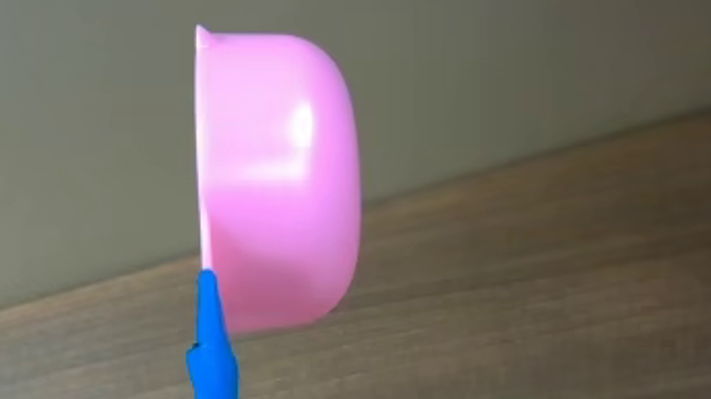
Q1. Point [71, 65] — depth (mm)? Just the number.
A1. 470

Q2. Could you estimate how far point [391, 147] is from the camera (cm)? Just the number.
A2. 58.5

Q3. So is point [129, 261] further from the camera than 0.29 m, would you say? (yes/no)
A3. yes

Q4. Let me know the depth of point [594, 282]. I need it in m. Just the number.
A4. 0.515

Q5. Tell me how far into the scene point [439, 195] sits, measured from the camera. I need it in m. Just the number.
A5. 0.608

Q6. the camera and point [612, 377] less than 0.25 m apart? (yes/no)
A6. no

